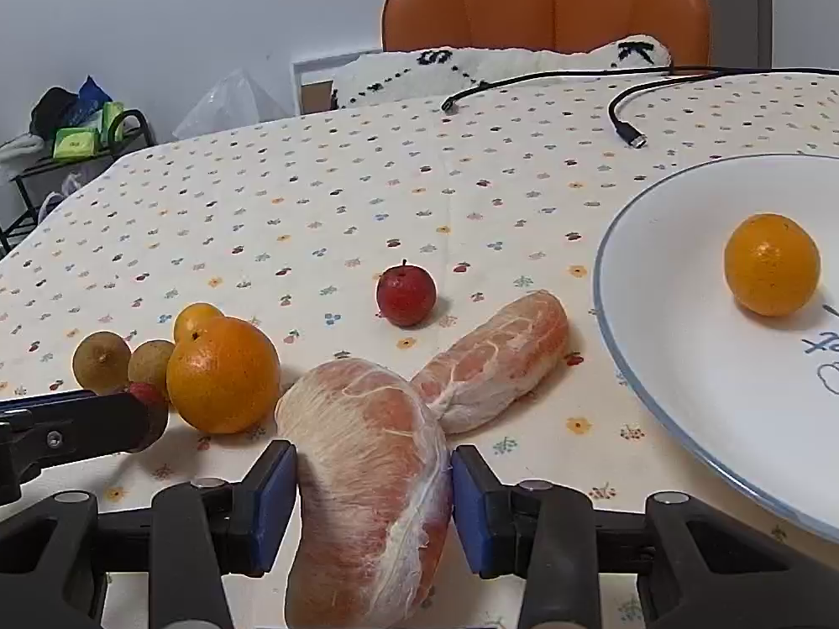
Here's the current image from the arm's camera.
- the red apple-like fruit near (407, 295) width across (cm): 2.4
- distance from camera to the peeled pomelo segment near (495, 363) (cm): 19.8
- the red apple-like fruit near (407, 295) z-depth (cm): 25.1
